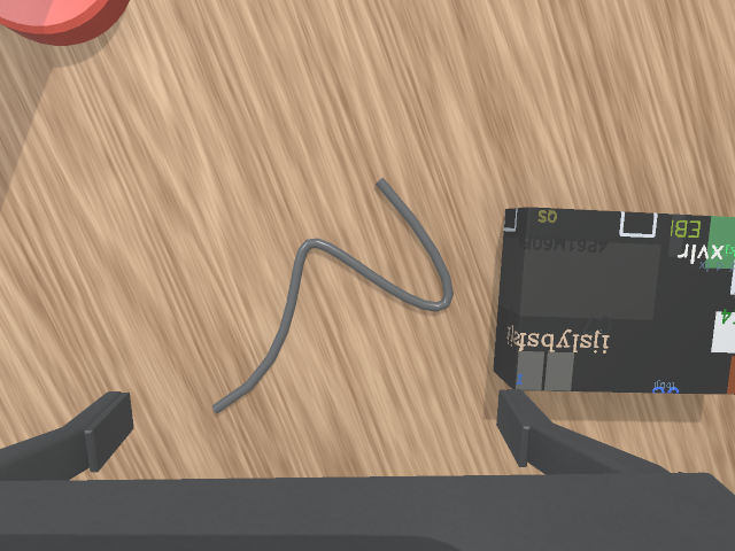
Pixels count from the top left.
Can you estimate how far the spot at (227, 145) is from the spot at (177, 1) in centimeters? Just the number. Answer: 8.5
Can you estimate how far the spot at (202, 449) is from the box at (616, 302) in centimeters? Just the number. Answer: 26.9
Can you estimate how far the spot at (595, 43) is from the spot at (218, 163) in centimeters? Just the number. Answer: 24.3
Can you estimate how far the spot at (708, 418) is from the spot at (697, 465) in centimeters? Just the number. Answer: 3.4
